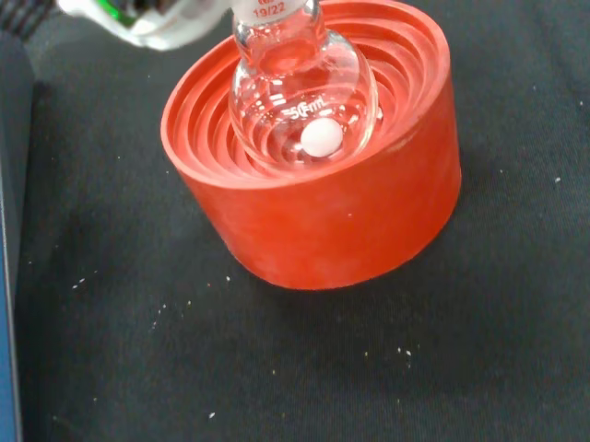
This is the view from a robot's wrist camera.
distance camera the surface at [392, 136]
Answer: 15.0 cm
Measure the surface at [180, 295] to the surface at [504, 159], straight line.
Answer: 12.5 cm
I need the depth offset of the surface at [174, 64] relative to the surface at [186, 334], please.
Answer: 12.1 cm
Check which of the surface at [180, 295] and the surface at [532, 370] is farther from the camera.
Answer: the surface at [180, 295]
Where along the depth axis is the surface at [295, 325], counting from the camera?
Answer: 18.0 cm
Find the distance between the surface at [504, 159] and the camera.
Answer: 19.9 cm
